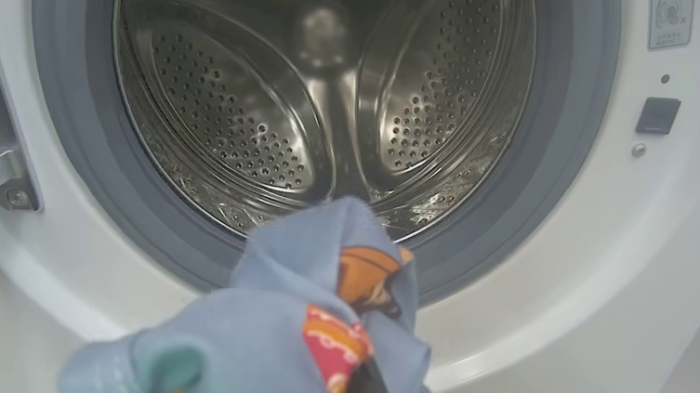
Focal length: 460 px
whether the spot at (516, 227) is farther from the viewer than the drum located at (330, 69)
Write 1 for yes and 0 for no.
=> 0
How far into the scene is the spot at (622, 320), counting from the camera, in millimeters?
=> About 342 millimeters from the camera.
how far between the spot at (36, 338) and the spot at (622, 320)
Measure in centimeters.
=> I'd say 43.9 centimeters.
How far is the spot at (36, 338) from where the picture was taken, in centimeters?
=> I'd say 31.1 centimeters.
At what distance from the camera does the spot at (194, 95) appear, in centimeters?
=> The depth is 61.4 centimeters.
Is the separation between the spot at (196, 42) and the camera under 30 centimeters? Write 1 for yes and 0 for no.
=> 0
